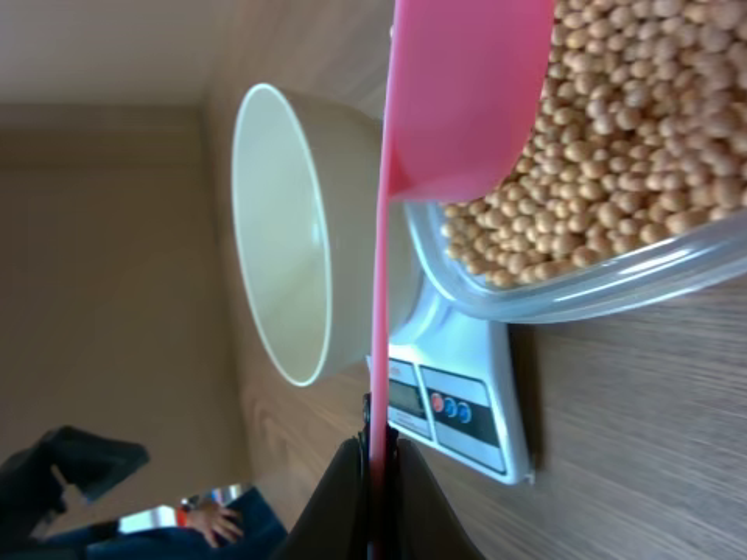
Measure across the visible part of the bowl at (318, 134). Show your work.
Real size ~ 15.8 cm
Edges: (294, 383), (309, 97)
Size in pixels = sqrt((309 - 294)**2 + (383 - 97)**2) = 286 px
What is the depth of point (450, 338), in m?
0.28
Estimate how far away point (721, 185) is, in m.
0.13
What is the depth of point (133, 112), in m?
0.96
